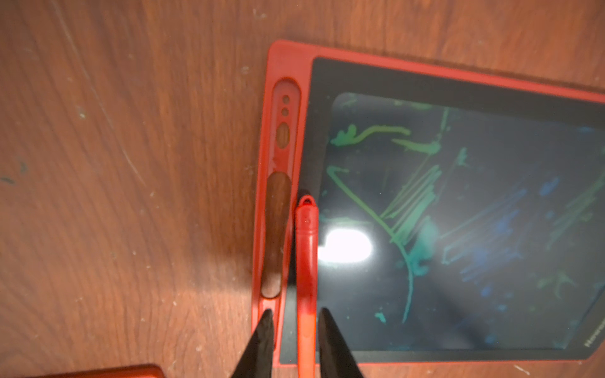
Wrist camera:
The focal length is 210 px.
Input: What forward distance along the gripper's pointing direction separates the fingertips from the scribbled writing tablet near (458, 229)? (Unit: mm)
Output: 19mm
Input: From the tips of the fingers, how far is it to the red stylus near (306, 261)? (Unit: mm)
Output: 26mm
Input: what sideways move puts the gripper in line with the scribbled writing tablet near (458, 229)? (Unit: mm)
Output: right by 74mm
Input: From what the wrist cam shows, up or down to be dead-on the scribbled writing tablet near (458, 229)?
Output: up
